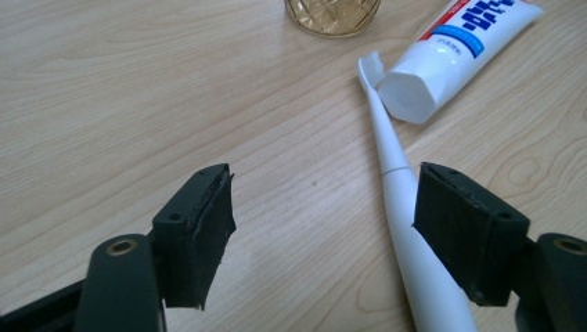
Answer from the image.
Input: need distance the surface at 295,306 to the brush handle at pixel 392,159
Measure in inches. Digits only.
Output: 3.6
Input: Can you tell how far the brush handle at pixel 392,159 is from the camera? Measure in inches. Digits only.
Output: 6.5
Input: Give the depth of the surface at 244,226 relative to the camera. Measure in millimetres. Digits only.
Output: 164
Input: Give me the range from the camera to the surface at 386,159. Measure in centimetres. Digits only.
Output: 16.7
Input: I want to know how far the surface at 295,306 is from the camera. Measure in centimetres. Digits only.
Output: 14.9
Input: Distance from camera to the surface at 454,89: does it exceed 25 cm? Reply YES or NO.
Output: NO.
